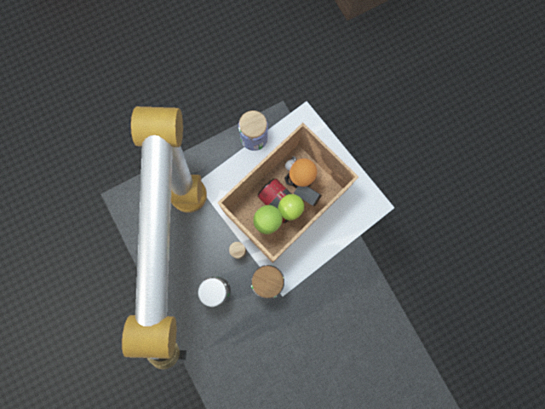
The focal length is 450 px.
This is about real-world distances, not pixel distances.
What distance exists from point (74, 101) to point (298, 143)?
1.403 m

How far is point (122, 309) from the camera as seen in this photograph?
203.5cm

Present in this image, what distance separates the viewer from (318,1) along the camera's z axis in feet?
7.522

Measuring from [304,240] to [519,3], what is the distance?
1931mm

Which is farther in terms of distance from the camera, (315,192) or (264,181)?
(264,181)

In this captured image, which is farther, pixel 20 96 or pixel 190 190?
pixel 20 96

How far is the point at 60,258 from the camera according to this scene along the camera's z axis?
2.068m

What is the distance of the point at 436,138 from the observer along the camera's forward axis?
2185 mm

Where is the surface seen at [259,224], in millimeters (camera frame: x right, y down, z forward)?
(-33, 50, 1125)

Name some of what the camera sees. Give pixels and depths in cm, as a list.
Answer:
- jar [214, 291]: 112.7 cm
- block [307, 194]: 117.1 cm

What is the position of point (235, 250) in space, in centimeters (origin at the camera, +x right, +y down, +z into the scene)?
(-9.8, 12.0, 118.8)

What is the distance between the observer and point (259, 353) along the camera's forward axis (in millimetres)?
1221

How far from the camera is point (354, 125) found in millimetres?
2190

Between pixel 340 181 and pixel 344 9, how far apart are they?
134.6 cm

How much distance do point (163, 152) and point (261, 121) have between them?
0.380m

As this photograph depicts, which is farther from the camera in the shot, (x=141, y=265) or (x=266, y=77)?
(x=266, y=77)

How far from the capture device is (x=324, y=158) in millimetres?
1215

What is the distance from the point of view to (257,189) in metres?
1.290
